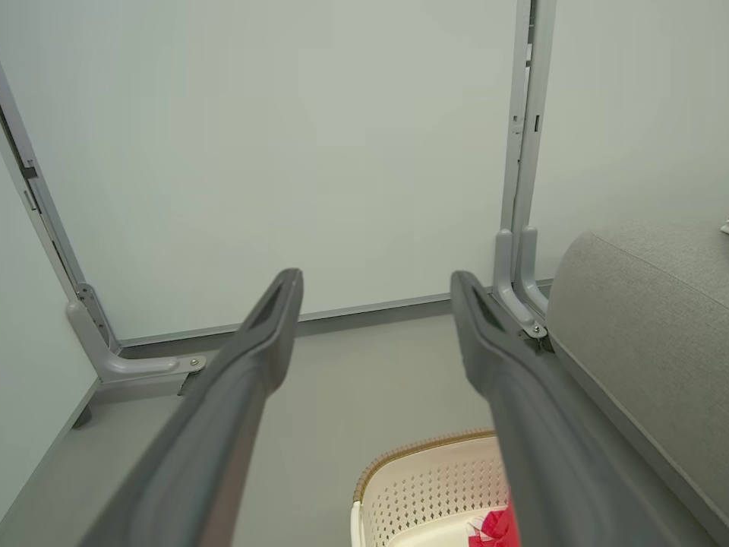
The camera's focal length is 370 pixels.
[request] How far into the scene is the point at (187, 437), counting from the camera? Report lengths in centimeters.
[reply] 6.2 cm
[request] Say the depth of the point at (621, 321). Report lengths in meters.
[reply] 0.544 m
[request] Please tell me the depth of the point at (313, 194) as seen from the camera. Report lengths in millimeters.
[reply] 793 mm
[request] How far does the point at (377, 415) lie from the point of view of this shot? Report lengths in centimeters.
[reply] 73.2 cm
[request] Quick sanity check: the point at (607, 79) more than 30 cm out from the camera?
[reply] yes
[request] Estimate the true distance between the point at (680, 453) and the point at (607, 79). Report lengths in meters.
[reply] 0.737 m
